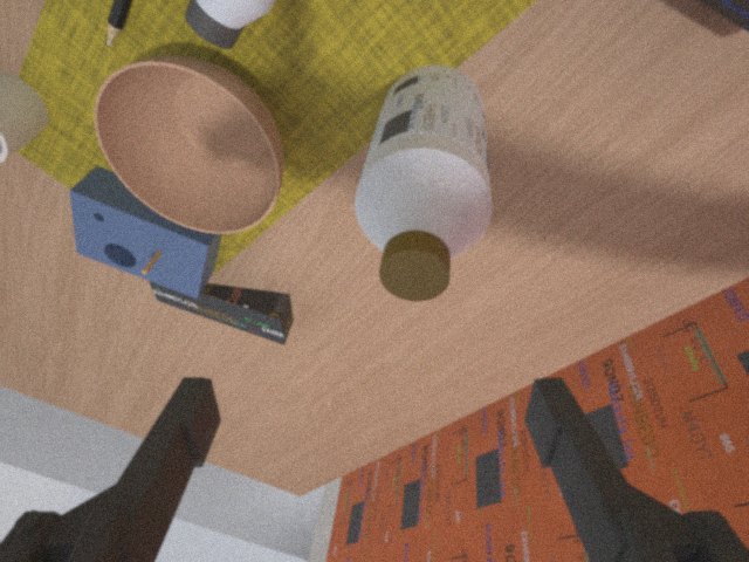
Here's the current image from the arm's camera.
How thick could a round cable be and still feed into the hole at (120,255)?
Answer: 28 mm
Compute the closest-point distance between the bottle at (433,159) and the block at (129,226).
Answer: 167 mm
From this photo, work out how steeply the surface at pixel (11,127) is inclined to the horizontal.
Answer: 89°
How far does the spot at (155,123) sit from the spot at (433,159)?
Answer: 222 mm
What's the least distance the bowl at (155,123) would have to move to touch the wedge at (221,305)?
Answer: 125 mm
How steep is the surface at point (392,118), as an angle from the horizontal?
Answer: 90°
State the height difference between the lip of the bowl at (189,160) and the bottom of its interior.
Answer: 53 mm
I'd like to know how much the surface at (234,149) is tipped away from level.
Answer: 0°
